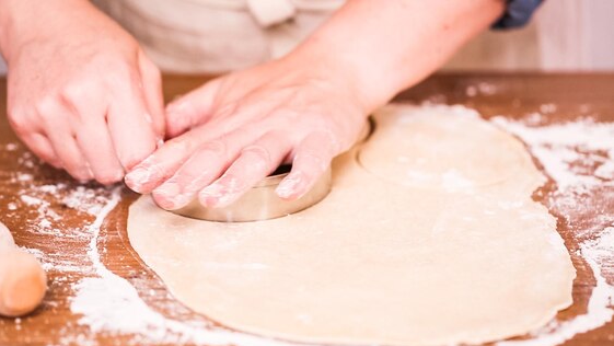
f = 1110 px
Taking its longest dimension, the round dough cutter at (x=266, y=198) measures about 131 millimeters.
